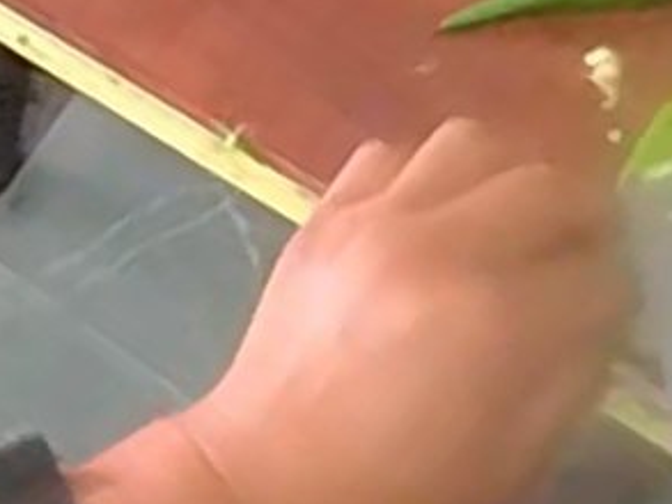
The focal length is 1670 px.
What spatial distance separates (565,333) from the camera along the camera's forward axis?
0.417 m

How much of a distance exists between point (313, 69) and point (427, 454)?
138 mm

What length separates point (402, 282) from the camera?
406 mm

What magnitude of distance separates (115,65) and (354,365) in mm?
141

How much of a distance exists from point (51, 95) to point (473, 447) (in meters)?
0.942

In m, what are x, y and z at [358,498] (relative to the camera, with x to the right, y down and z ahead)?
(0.006, 0.060, 0.407)

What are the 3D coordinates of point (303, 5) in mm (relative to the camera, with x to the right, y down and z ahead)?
(-10, -75, 504)

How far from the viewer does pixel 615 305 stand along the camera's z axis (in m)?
0.427

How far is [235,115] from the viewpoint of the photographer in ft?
1.611

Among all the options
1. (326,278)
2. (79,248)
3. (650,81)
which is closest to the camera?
(326,278)

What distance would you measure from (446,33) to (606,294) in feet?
0.364

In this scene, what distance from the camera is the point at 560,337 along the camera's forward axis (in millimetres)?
417

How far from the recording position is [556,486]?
1.121 metres

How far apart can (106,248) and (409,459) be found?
0.886 meters

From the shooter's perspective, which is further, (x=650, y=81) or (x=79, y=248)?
(x=79, y=248)

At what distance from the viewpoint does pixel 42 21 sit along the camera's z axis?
50.0cm

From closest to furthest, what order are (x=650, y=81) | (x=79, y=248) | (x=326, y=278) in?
(x=326, y=278) < (x=650, y=81) < (x=79, y=248)

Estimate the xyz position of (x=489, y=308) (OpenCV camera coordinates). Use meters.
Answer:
(0.037, 0.014, 0.407)

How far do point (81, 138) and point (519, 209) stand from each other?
0.910 meters

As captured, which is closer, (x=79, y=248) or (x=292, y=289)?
(x=292, y=289)

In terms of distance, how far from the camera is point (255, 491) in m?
0.403

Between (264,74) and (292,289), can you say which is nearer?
(292,289)

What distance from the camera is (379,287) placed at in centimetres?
41.0
